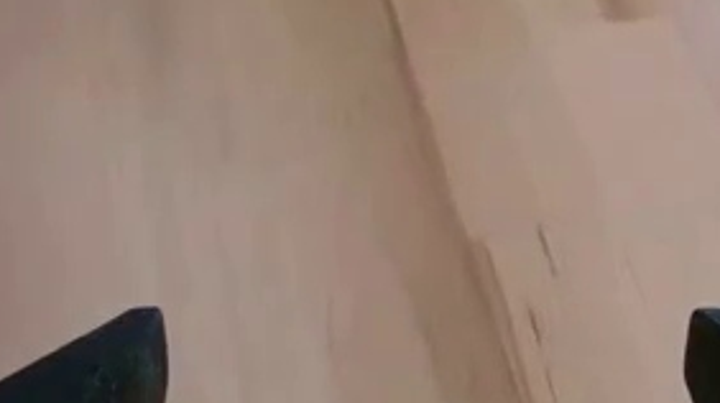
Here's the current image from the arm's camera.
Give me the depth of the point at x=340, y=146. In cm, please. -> 22.9
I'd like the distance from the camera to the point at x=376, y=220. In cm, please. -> 22.1
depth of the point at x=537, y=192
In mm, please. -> 232
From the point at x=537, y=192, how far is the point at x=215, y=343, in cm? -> 9.7
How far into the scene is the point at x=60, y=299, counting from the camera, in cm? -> 19.8
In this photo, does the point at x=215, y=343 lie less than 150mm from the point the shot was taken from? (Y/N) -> N.
